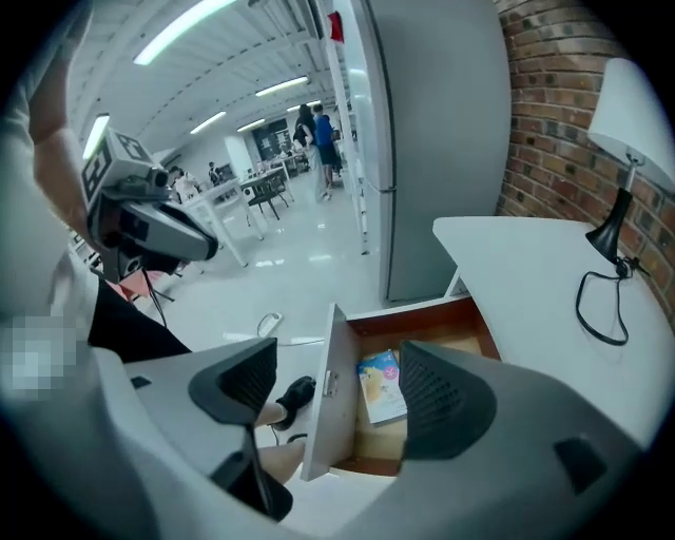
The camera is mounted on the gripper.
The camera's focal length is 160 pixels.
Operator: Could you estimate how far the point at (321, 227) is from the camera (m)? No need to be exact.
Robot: 1.90 meters.
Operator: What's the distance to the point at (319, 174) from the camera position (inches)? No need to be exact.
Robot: 111 inches.
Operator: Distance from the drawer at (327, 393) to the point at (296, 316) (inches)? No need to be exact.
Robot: 33 inches.
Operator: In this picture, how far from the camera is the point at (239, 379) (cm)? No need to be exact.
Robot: 5 centimeters.
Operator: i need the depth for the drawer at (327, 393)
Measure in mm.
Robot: 202 millimeters.
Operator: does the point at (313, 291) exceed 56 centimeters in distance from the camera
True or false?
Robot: True.
